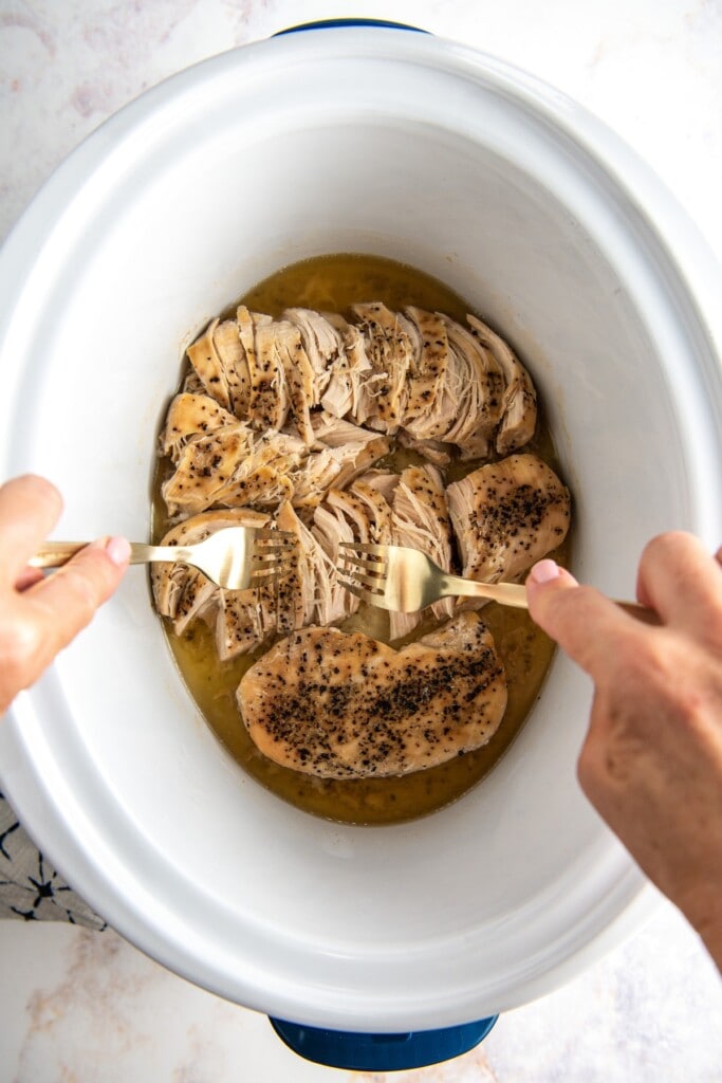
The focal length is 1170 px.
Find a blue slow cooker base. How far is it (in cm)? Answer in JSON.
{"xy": [381, 1046], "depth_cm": 46.3}
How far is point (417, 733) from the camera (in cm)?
50.1
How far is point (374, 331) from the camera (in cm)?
53.0
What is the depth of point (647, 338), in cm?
43.8
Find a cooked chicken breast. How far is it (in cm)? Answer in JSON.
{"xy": [373, 700], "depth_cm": 49.9}
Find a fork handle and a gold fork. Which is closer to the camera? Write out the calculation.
Fork handle: pixel (520, 597), depth ≈ 41.4 cm
Gold fork: pixel (425, 581), depth ≈ 46.5 cm
Comparison: 41.4 < 46.5
Answer: fork handle
